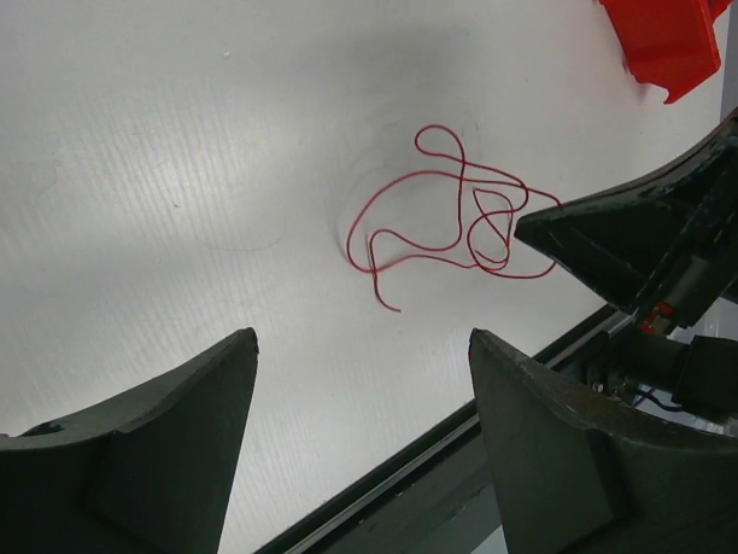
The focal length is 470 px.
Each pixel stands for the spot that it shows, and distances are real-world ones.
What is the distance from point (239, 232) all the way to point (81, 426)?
20.3 cm

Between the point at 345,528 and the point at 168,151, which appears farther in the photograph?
the point at 345,528

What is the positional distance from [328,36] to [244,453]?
0.851ft

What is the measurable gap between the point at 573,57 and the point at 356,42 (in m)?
0.238

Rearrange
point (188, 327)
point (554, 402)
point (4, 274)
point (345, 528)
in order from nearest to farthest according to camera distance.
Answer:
point (554, 402), point (4, 274), point (188, 327), point (345, 528)

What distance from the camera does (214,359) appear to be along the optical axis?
0.373 ft

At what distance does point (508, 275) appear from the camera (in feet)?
1.394

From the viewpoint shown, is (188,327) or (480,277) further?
(480,277)

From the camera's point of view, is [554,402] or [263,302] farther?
[263,302]

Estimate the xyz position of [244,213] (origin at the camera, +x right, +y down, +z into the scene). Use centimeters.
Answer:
(-7.1, -3.6, 26.8)

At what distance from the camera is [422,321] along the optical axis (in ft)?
1.216

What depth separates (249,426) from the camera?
0.970 feet

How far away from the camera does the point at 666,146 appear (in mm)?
563

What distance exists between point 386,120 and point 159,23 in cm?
14.4

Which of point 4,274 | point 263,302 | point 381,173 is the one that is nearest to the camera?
point 4,274

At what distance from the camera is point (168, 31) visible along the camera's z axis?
0.749 ft

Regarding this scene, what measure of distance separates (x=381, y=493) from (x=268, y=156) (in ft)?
0.915

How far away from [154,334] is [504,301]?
297 millimetres

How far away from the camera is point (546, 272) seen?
1.510ft

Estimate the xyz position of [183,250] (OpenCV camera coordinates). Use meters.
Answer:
(-0.099, -0.014, 0.252)

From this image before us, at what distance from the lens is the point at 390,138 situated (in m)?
0.319

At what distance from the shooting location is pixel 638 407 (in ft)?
2.059

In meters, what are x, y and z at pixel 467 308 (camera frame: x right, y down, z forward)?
(0.083, 0.027, 0.400)
